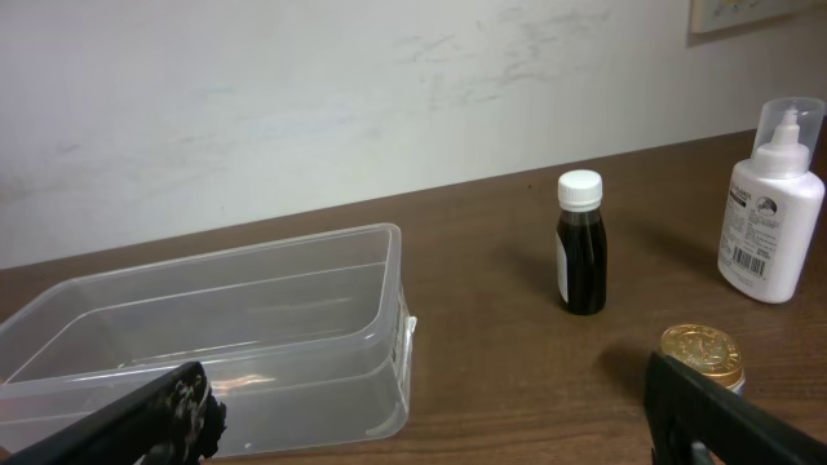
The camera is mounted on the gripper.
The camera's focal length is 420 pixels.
> If I'm looking into the lens and want the white bottle at pixel x=777, y=191 moved next to the dark bottle at pixel x=582, y=233, do I move it to my right or left?
right
> Which direction, left or right from the camera's perspective, does the dark bottle at pixel x=582, y=233 travel if someone pushes it directly away from the white bottle at pixel x=777, y=191?
left
